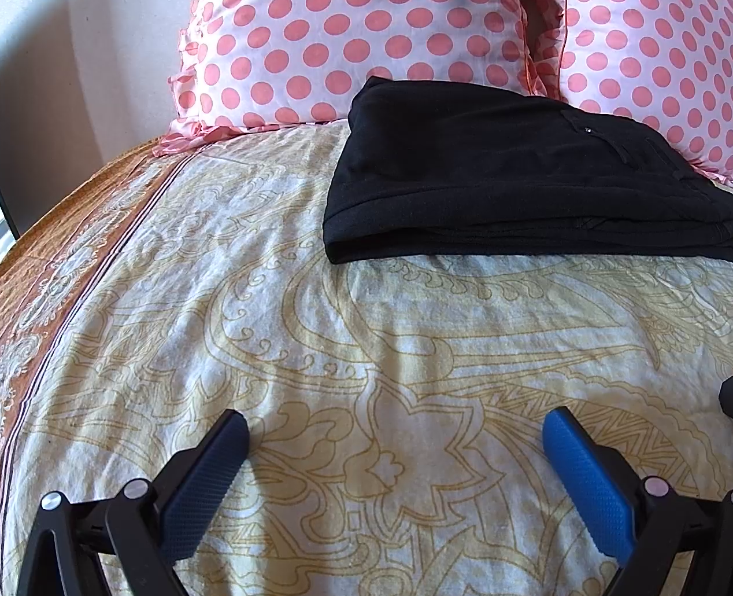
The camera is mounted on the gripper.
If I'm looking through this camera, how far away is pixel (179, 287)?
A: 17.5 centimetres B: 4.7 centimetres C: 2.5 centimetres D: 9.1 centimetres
A
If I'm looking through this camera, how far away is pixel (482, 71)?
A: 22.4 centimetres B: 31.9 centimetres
B
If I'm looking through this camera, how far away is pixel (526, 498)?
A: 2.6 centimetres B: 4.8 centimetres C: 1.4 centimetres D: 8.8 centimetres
D
